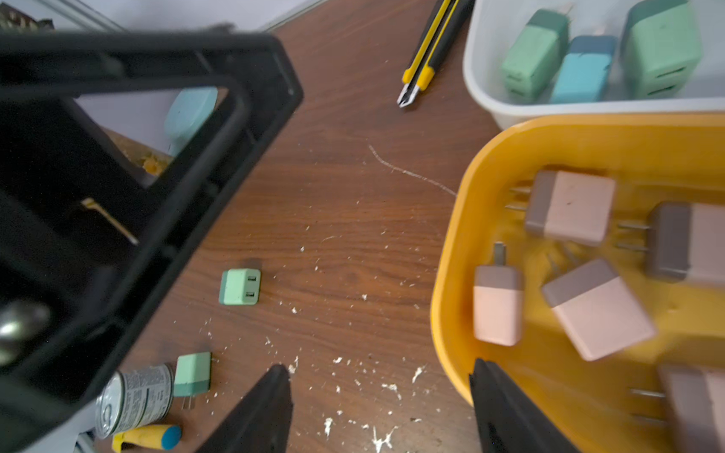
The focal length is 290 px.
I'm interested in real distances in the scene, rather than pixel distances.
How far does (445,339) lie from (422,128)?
0.203 meters

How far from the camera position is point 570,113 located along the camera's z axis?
0.157 metres

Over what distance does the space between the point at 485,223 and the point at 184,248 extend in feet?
0.649

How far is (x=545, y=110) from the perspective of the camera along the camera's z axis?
16.6 cm

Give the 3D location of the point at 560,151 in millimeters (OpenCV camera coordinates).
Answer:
(131, -46, 185)

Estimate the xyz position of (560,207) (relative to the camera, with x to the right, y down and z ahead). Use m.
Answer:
(0.131, -0.012, 0.186)

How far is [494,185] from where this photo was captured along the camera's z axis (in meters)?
0.207

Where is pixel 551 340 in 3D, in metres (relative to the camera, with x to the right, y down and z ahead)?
(0.131, 0.073, 0.197)

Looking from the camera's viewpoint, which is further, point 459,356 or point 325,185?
point 325,185

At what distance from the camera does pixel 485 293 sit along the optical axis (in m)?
0.189

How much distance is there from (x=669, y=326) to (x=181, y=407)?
53.8cm

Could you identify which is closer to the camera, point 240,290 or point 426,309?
point 426,309

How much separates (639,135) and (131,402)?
1.936 feet

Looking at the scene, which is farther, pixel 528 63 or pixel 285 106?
pixel 528 63

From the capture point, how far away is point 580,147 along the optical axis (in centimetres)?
17.5

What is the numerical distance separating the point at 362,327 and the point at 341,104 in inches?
10.50

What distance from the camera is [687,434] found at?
14.0cm

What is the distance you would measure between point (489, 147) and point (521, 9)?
0.541 ft

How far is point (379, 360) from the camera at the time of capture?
10.59 inches

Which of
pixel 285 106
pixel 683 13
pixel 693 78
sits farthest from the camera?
pixel 693 78

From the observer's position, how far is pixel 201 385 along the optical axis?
1.273 ft

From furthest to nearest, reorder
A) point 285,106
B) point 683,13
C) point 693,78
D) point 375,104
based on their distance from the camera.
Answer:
point 375,104, point 693,78, point 683,13, point 285,106

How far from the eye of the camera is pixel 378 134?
1.094 feet
